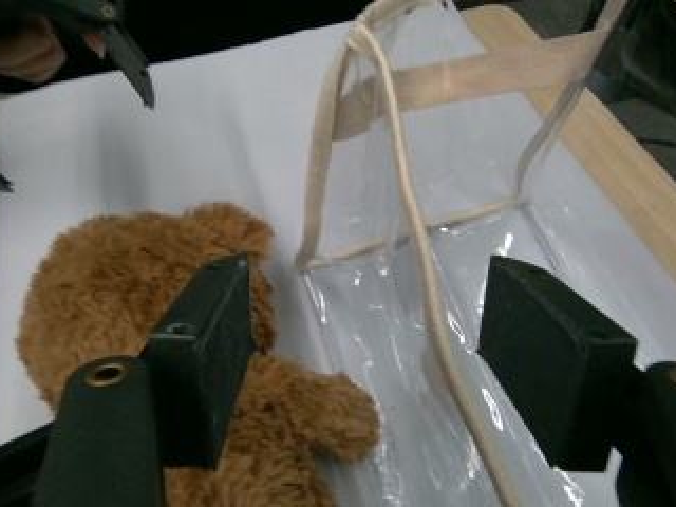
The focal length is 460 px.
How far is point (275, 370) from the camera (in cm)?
23.2
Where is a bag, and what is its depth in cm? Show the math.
Position in the image: (448, 184)
Edge pixels: (298, 253), (651, 253)
Size in the image = 651 - 298 = 353 px
True size: about 28.3 cm
Depth = focal length * true size / size in the image = 460 * 28.3 / 353 = 36.9 cm
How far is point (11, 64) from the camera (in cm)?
25.1
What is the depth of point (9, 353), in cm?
32.6
